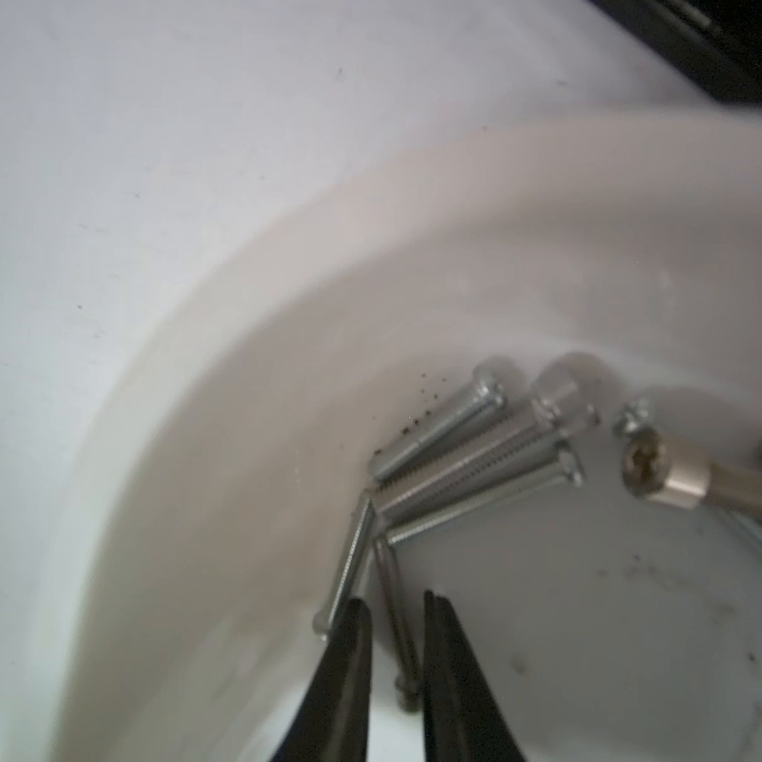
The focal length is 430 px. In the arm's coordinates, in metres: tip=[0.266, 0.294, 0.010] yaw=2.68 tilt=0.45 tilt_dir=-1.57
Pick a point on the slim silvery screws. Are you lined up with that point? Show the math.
Slim silvery screws: at (468, 459)
Going straight down, the gripper lands at: (387, 622)
Offset right in the image ≈ 0.018 m
Offset up in the image ≈ 0.037 m
Image right, in the arm's axes = (cos(yaw), sin(yaw)) = (cos(2.68), sin(2.68)) = (-0.895, 0.445)
Image up, in the arm's axes = (-sin(yaw), cos(yaw)) = (-0.445, -0.895)
Move = offset right · image right + offset up · image up = 0.018 · (-0.895, 0.445) + 0.037 · (-0.445, -0.895) = (-0.033, -0.025) m
Goal = tip + move = (0.266, 0.294) + (-0.033, -0.025) = (0.233, 0.269) m
Length of the move = √((-0.033)² + (-0.025)²) = 0.041 m
Lined up (within 0.02 m)? 0.041 ≥ 0.02, so no
